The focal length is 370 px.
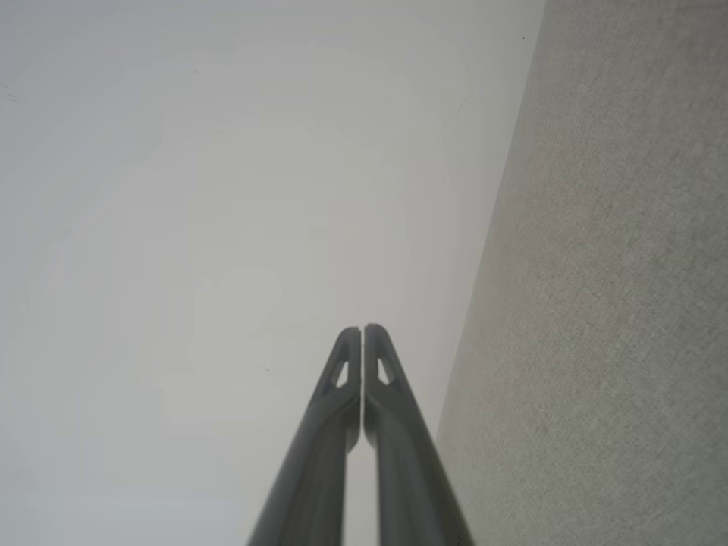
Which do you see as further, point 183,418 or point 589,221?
point 183,418

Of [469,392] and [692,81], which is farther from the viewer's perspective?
[469,392]

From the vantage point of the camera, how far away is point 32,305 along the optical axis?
584 millimetres

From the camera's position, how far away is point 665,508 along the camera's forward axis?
0.163m

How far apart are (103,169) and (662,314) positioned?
632 mm

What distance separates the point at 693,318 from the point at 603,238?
0.070 m

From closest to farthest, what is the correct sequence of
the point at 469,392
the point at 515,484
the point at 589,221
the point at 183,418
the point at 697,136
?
the point at 697,136, the point at 589,221, the point at 515,484, the point at 469,392, the point at 183,418

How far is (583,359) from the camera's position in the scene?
0.738 ft

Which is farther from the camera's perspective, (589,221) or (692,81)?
(589,221)

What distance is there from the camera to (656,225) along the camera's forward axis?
0.173 m

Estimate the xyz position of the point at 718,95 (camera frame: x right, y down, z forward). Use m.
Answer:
(0.140, -0.070, 0.142)

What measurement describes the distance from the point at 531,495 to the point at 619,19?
1.059 feet

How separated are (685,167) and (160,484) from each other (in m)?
1.022

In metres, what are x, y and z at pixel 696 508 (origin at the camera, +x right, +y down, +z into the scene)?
(0.136, 0.097, 0.148)

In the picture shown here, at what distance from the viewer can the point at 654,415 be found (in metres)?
0.171

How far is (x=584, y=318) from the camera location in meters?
0.226

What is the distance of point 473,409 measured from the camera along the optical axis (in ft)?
1.417

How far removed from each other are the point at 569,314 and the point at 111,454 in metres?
0.910

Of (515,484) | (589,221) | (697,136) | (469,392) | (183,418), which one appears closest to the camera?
(697,136)

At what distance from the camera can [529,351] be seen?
0.295 metres

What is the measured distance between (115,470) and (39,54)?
2.597 ft

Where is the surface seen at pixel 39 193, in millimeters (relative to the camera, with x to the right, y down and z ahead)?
(-473, -116, 518)

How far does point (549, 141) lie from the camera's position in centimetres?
28.5
